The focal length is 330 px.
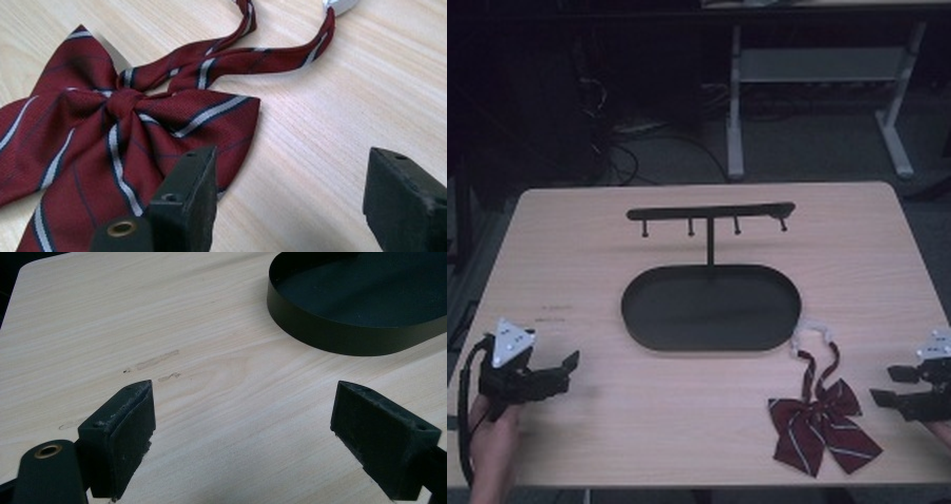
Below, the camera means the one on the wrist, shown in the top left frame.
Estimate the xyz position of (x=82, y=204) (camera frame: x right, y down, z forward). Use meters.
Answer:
(-0.061, 0.035, 0.148)

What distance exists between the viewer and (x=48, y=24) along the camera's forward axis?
0.230m

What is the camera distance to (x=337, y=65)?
6.41 inches

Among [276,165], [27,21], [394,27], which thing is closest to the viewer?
[276,165]

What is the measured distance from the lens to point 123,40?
0.206 meters

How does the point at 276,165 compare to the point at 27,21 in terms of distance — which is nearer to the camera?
the point at 276,165

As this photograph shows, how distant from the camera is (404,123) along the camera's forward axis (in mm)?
140

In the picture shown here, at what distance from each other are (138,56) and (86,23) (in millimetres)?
52

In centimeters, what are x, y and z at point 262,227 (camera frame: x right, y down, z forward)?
(1.6, 4.3, 13.3)

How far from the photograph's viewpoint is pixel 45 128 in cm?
16.9

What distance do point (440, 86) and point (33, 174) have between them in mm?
197

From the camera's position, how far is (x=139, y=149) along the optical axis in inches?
6.08

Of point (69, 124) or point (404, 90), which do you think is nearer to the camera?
point (404, 90)

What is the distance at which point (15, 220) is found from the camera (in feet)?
0.538

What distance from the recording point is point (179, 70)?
0.180 m

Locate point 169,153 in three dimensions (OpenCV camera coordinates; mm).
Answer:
(-24, 13, 153)

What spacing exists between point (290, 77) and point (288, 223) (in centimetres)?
7.4

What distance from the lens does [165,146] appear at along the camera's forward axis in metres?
0.155

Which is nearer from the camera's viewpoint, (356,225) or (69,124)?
(356,225)

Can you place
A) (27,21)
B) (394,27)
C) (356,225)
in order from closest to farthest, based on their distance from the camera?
(356,225)
(394,27)
(27,21)

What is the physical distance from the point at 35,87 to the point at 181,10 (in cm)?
9.4

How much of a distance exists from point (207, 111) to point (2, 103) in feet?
0.428

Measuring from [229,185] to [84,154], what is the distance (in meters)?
0.070
